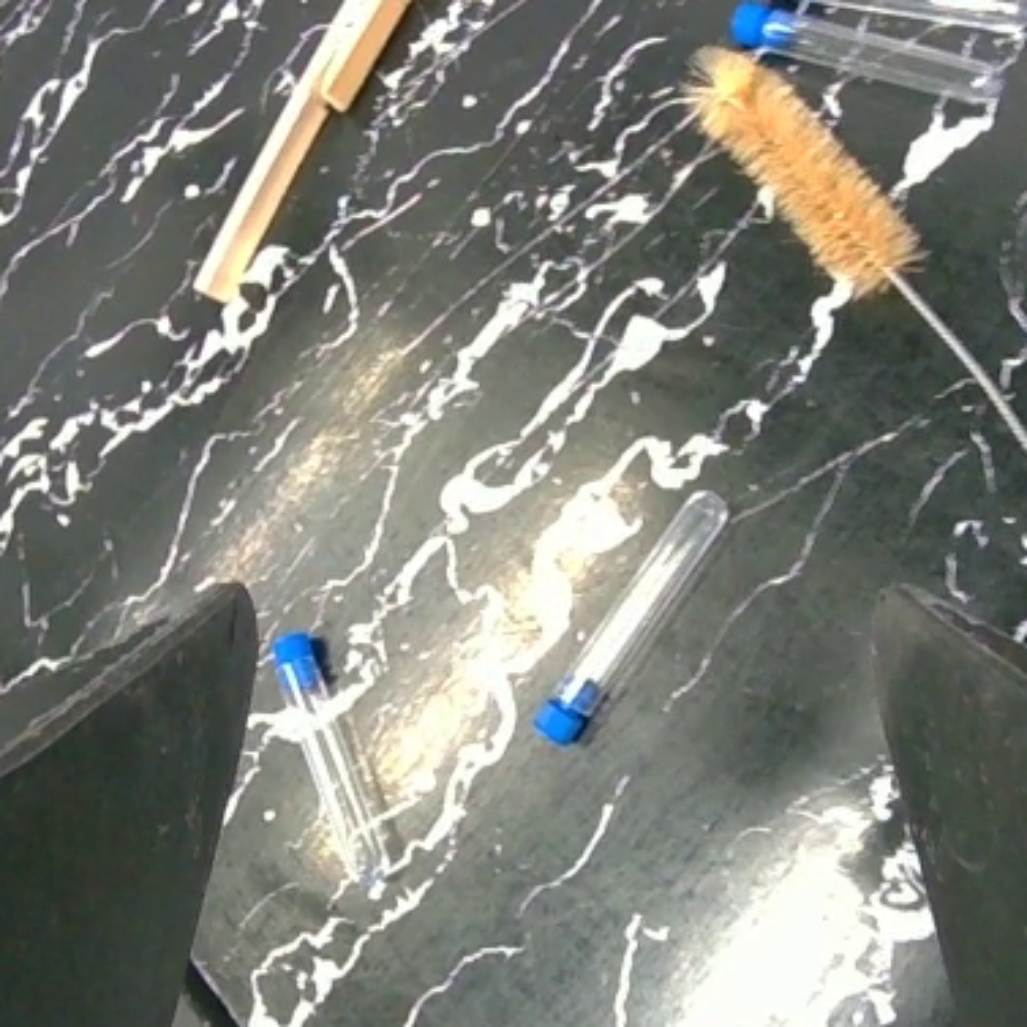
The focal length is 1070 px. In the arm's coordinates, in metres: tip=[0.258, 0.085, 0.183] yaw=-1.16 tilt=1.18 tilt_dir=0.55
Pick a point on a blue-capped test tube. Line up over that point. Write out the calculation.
Blue-capped test tube: at (666, 573)
Going straight down, the gripper lands at: (770, 694)
Offset right in the image ≈ -0.028 m
Offset up in the image ≈ 0.037 m
Image right, in the arm's axes = (cos(yaw), sin(yaw)) = (cos(-1.16), sin(-1.16)) = (0.399, -0.917)
Image up, in the arm's axes = (-sin(yaw), cos(yaw)) = (0.917, 0.399)
Move = offset right × image right + offset up × image up = -0.028 × (0.399, -0.917) + 0.037 × (0.917, 0.399) = (0.023, 0.040) m
Goal = tip + move = (0.258, 0.085) + (0.023, 0.040) = (0.281, 0.125) m
Length of the move = √(0.023² + 0.040²) = 0.046 m
Lined up already (within 0.02 m)? 0.046 ≥ 0.02, so no
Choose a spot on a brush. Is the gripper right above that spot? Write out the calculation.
Brush: at (745, 104)
Going straight down, the gripper lands at: (770, 694)
Offset right in the image ≈ 0.008 m (measured in the arm's xy plane; from this camera angle, the point appears left of the landing spot)
Offset up in the image ≈ 0.178 m
Image right, in the arm's axes = (cos(yaw), sin(yaw)) = (cos(-1.16), sin(-1.16)) = (0.399, -0.917)
Image up, in the arm's axes = (-sin(yaw), cos(yaw)) = (0.917, 0.399)
Move = offset right × image right + offset up × image up = 0.008 × (0.399, -0.917) + 0.178 × (0.917, 0.399) = (0.166, 0.064) m
Goal = tip + move = (0.258, 0.085) + (0.166, 0.064) = (0.424, 0.149) m
Length of the move = √(0.166² + 0.064²) = 0.178 m
Lined up (within 0.02 m)? 0.178 ≥ 0.02, so no
